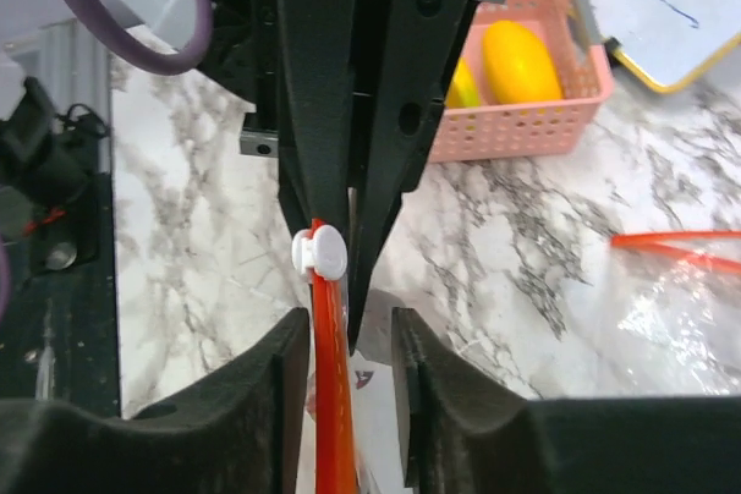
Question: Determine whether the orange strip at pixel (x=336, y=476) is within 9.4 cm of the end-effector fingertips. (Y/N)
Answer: Y

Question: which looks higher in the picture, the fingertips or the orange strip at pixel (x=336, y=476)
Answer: the fingertips

